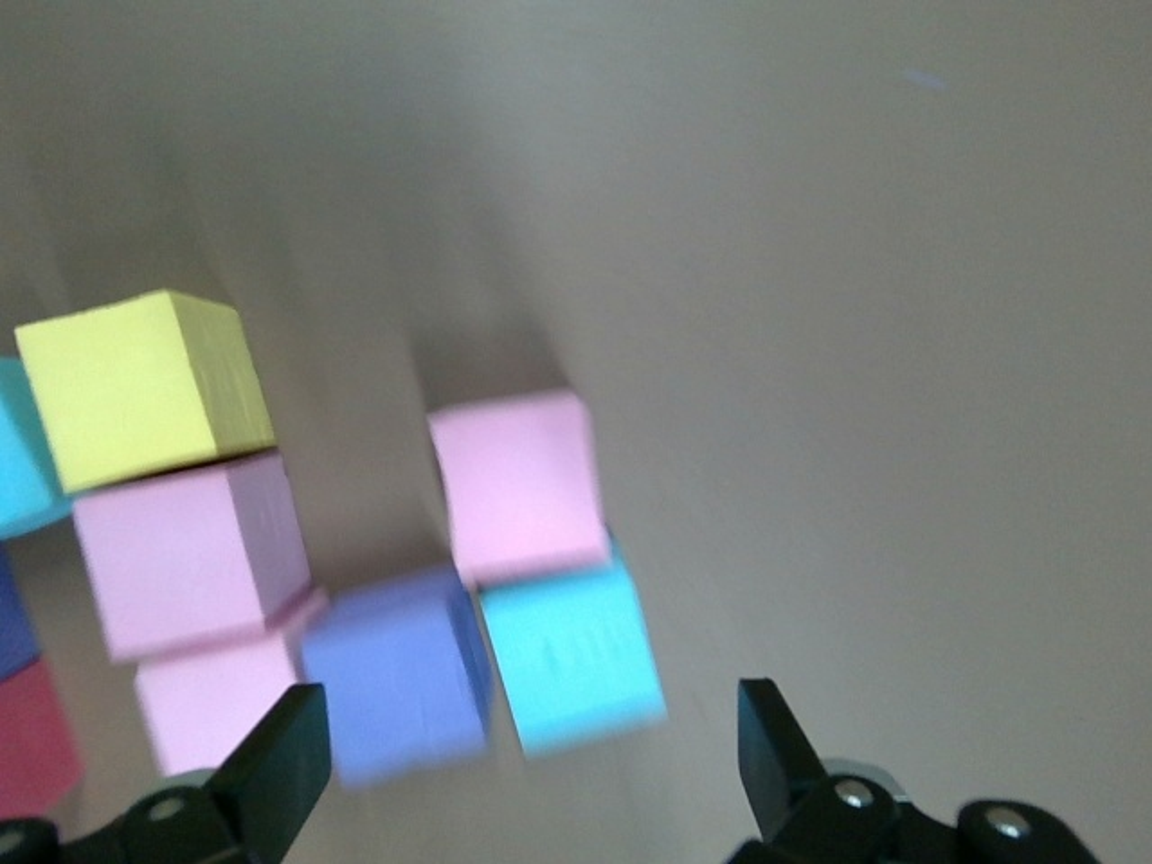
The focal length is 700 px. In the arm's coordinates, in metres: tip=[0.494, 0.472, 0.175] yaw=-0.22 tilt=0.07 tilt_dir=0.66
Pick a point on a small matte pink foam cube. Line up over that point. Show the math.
Small matte pink foam cube: pixel (206, 697)
Going straight down, the gripper lands at: (538, 556)
Error right in the image ~ -0.132 m
Error up in the image ~ -0.050 m
Image right, in the arm's axes = (cos(yaw), sin(yaw)) = (cos(-0.22), sin(-0.22)) = (0.976, -0.218)
Image up, in the arm's axes = (-sin(yaw), cos(yaw)) = (0.218, 0.976)
Move = error right * image right + error up * image up = -0.132 * (0.976, -0.218) + (-0.050) * (0.218, 0.976) = (-0.140, -0.020) m
Goal = tip + move = (0.494, 0.472) + (-0.140, -0.020) = (0.354, 0.452) m
Length of the move = sqrt((-0.140)**2 + (-0.020)**2) = 0.141 m
Lined up before moving (within 0.02 m)? 0.141 >= 0.02, so no
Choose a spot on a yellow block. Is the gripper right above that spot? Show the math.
Yellow block: pixel (146, 387)
Going straight down, the gripper lands at: (538, 556)
Error right in the image ~ -0.151 m
Error up in the image ~ 0.073 m
Image right, in the arm's axes = (cos(yaw), sin(yaw)) = (cos(-0.22), sin(-0.22)) = (0.976, -0.218)
Image up, in the arm's axes = (-sin(yaw), cos(yaw)) = (0.218, 0.976)
Move = error right * image right + error up * image up = -0.151 * (0.976, -0.218) + 0.073 * (0.218, 0.976) = (-0.131, 0.104) m
Goal = tip + move = (0.494, 0.472) + (-0.131, 0.104) = (0.363, 0.576) m
Length of the move = sqrt((-0.131)**2 + 0.104**2) = 0.167 m
Lined up (within 0.02 m)? 0.167 >= 0.02, so no
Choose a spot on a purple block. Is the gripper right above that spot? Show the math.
Purple block: pixel (398, 657)
Going straight down, the gripper lands at: (538, 556)
Error right in the image ~ -0.056 m
Error up in the image ~ -0.036 m
Image right, in the arm's axes = (cos(yaw), sin(yaw)) = (cos(-0.22), sin(-0.22)) = (0.976, -0.218)
Image up, in the arm's axes = (-sin(yaw), cos(yaw)) = (0.218, 0.976)
Move = error right * image right + error up * image up = -0.056 * (0.976, -0.218) + (-0.036) * (0.218, 0.976) = (-0.063, -0.023) m
Goal = tip + move = (0.494, 0.472) + (-0.063, -0.023) = (0.431, 0.449) m
Length of the move = sqrt((-0.063)**2 + (-0.023)**2) = 0.067 m
Lined up (within 0.02 m)? 0.067 >= 0.02, so no
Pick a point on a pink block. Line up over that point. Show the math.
Pink block: pixel (193, 553)
Going straight down, the gripper lands at: (538, 556)
Error right in the image ~ -0.133 m
Error up in the image ~ 0.008 m
Image right, in the arm's axes = (cos(yaw), sin(yaw)) = (cos(-0.22), sin(-0.22)) = (0.976, -0.218)
Image up, in the arm's axes = (-sin(yaw), cos(yaw)) = (0.218, 0.976)
Move = error right * image right + error up * image up = -0.133 * (0.976, -0.218) + 0.008 * (0.218, 0.976) = (-0.128, 0.037) m
Goal = tip + move = (0.494, 0.472) + (-0.128, 0.037) = (0.366, 0.509) m
Length of the move = sqrt((-0.128)**2 + 0.037**2) = 0.133 m
Lined up before moving (within 0.02 m)? 0.133 >= 0.02, so no
